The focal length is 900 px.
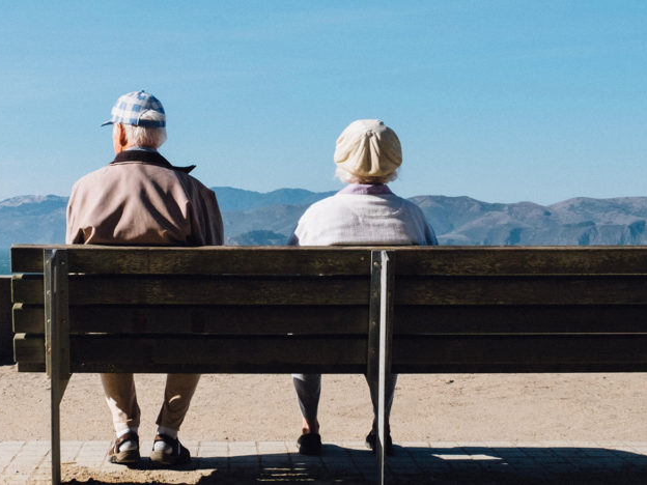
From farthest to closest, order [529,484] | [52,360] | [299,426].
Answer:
1. [299,426]
2. [529,484]
3. [52,360]

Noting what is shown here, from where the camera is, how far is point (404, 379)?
7.31m

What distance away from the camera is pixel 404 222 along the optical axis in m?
4.14

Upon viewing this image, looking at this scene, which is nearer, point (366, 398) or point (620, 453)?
point (620, 453)

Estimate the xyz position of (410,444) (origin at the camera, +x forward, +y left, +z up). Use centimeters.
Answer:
(476, -45, -106)

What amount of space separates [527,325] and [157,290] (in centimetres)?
144

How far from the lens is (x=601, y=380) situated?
741 centimetres

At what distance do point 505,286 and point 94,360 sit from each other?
161 cm

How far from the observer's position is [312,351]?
349cm

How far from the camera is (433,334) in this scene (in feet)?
11.6

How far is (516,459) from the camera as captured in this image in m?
4.41

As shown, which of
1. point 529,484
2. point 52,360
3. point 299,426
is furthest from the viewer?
point 299,426

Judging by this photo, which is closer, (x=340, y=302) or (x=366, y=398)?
(x=340, y=302)

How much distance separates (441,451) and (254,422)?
1.49 m

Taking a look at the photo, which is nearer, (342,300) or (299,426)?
(342,300)

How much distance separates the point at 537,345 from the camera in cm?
360

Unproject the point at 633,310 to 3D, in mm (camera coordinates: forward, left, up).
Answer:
(3622, -1208, -266)

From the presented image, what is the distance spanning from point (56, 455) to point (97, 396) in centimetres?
306

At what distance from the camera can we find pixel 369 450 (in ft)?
14.8

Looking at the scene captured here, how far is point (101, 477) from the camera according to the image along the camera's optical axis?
3814 mm

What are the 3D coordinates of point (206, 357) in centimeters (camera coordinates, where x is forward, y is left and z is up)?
(345, 45, -44)

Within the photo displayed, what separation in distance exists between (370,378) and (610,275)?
1.01 metres

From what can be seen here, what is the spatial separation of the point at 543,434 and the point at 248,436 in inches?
68.3
